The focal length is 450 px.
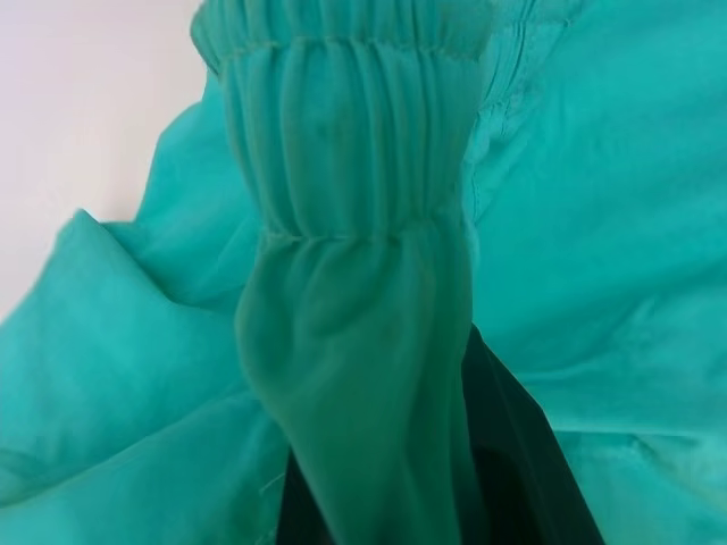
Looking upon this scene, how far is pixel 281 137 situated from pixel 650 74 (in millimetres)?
113

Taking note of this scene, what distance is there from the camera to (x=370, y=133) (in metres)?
0.06

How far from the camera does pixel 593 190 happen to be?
0.12m

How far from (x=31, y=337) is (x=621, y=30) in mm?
189

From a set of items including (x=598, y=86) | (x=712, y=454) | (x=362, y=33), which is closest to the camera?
(x=362, y=33)

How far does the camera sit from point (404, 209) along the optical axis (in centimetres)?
6.2

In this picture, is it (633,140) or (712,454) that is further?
(633,140)

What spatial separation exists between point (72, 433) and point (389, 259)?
0.12 m

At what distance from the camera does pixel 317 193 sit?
0.06m

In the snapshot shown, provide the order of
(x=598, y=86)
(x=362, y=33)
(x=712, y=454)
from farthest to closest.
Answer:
(x=598, y=86) > (x=712, y=454) > (x=362, y=33)

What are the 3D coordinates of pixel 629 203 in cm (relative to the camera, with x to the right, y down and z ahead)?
(7.3, -1.9, 12.0)

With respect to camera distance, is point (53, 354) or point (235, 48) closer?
point (235, 48)

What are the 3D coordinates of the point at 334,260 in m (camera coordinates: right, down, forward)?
(-0.004, -0.002, 0.064)

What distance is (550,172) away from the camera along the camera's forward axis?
4.72 inches

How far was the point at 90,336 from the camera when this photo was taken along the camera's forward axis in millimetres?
133

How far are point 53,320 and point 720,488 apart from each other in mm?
177

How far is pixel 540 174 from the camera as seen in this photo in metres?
0.12

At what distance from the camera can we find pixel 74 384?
13.1cm

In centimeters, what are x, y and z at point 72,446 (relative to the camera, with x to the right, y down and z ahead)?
(-8.4, 5.0, 13.0)

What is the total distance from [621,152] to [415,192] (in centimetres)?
8.8

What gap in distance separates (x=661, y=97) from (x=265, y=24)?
0.11 metres

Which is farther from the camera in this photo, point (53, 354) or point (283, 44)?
point (53, 354)

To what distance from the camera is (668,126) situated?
0.396 ft
